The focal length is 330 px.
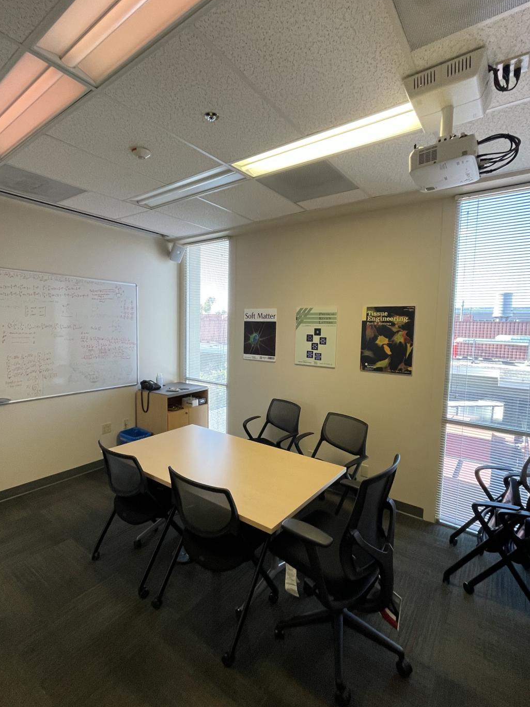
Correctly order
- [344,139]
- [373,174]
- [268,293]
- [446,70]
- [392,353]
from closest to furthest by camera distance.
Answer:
[446,70], [344,139], [373,174], [392,353], [268,293]

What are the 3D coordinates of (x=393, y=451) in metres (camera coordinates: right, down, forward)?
(1.19, 0.91, 3.06)

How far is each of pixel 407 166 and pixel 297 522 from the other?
2.33m

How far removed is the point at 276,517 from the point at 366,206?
2.69 meters

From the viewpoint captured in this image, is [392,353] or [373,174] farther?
[392,353]

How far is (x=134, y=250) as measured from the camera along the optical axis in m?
4.04

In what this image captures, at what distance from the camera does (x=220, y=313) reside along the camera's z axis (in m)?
4.24

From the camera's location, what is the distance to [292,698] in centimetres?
151

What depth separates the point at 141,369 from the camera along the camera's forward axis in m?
4.28

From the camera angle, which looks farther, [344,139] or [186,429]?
[186,429]

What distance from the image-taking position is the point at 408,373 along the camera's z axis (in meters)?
2.95

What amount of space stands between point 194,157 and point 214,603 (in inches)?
111

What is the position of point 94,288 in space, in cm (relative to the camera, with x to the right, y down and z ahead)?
(-194, -74, 366)

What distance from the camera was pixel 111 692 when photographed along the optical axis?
150 cm

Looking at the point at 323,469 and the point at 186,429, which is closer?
the point at 323,469

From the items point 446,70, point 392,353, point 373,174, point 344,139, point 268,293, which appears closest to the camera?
point 446,70

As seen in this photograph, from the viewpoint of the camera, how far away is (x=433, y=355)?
2.84 metres

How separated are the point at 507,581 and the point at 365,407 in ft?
5.06

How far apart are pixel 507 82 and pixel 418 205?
1.48 metres

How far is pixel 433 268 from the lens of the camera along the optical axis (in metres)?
2.82

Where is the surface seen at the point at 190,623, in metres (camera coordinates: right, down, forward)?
(-0.43, 1.55, 1.86)

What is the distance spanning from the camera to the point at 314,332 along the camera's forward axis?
344 cm

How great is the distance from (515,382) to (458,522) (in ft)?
4.26
